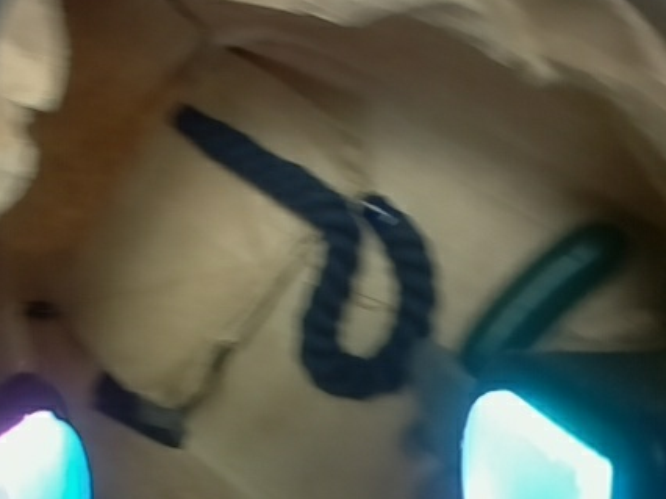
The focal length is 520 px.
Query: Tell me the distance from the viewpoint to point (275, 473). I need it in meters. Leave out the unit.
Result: 0.212
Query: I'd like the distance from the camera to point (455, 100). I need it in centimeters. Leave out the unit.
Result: 19.8
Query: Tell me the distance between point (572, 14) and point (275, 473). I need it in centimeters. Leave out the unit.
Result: 18.8
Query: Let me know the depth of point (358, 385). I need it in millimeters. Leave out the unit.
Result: 201
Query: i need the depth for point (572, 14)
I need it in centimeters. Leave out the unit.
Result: 11.4
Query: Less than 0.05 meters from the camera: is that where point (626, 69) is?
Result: no
